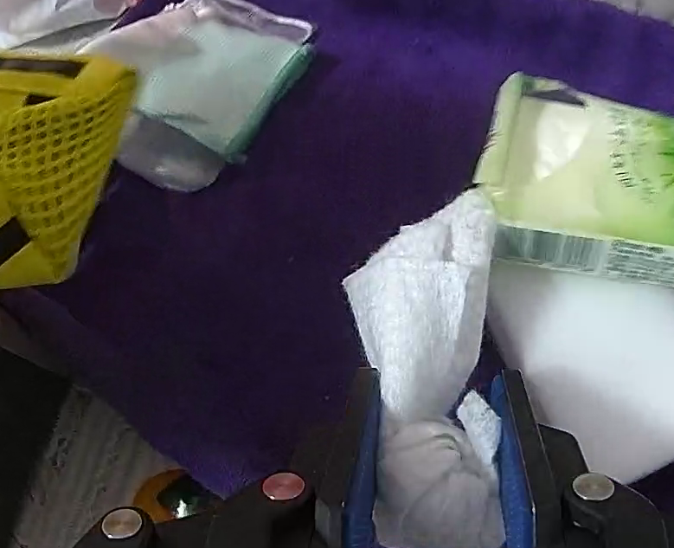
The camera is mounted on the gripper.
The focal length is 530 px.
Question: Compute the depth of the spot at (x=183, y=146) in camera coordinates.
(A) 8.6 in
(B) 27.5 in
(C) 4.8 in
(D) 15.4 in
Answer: A

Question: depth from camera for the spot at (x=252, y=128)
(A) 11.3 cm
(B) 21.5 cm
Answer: B

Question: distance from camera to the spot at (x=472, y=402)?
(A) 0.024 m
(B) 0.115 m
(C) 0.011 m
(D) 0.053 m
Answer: B

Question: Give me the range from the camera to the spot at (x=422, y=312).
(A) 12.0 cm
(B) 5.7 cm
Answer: A

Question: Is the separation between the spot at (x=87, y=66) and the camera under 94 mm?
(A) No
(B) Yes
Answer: A

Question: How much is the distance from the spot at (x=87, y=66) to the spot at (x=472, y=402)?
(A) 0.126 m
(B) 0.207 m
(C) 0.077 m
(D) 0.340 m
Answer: A

